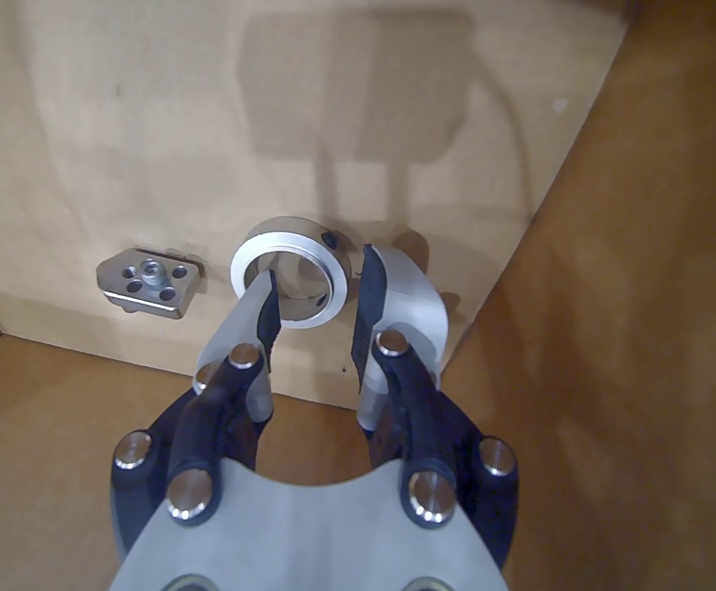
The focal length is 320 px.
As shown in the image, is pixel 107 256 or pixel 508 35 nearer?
pixel 508 35

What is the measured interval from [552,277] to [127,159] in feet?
0.529

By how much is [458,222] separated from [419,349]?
0.192ft

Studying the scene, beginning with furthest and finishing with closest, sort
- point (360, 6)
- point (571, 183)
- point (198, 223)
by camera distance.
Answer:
point (198, 223) > point (571, 183) > point (360, 6)

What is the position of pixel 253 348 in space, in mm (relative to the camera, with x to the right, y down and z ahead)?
(-31, 15, 90)

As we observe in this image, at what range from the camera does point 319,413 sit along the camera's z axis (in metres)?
0.201

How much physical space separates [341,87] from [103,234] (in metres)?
0.126

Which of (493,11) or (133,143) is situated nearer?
(493,11)

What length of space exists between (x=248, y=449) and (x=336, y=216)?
86mm

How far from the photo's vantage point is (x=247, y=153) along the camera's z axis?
11.1 centimetres

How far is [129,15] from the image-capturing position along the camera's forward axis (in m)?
0.083

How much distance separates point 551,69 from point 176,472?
14.4cm

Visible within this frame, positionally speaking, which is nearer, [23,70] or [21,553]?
[23,70]

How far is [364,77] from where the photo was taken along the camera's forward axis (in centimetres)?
9.5

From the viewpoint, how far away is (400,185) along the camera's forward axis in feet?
0.386

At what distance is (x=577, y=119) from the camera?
0.102 metres

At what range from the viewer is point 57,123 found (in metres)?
0.103

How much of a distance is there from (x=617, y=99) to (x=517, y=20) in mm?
37

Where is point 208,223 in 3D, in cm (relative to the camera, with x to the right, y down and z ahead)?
(-6.5, -3.1, 12.9)

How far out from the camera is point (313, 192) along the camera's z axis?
120 millimetres

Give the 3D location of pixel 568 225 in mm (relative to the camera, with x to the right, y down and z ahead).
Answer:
(66, -22, 103)

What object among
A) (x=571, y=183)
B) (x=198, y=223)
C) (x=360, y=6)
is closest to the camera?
(x=360, y=6)

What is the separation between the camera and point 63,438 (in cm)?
15.4
